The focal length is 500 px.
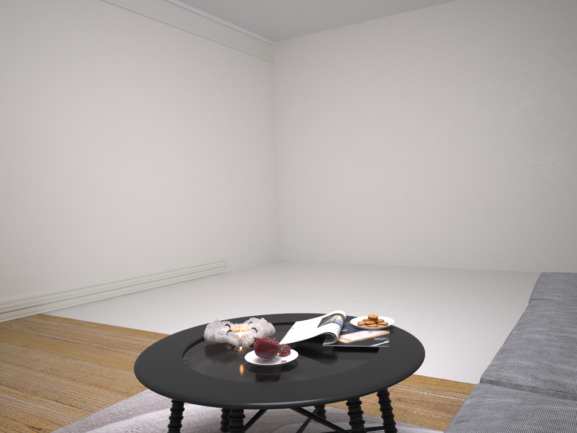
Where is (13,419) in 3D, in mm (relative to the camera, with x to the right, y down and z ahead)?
(-1302, 895, 2206)

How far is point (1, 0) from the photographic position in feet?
13.4

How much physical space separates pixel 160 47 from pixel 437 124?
336cm

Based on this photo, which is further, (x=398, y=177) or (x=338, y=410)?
(x=398, y=177)

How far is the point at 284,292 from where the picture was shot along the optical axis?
494 cm

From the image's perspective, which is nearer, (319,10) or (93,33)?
(93,33)

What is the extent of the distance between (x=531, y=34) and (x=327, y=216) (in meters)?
3.35

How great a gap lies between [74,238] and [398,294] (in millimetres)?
3057

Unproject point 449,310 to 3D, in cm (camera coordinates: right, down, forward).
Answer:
(113, 75, 399)

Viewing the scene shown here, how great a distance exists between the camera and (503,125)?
5757 mm

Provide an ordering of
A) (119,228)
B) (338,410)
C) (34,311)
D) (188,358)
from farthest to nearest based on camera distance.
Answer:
(119,228)
(34,311)
(338,410)
(188,358)

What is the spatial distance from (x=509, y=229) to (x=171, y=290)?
12.7 feet

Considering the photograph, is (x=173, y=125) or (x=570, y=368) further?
(x=173, y=125)

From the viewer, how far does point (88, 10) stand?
187 inches

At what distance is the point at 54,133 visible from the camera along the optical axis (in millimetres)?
4454

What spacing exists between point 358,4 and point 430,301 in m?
3.70

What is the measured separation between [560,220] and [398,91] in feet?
8.13

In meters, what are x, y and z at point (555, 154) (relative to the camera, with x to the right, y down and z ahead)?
(2.72, -0.69, 5.50)

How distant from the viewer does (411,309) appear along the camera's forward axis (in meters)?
4.06

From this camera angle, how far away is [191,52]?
5.92 metres

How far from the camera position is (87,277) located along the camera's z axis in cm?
472

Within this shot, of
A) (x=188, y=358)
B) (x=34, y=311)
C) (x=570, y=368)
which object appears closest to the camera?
(x=570, y=368)

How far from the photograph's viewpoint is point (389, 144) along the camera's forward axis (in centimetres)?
649
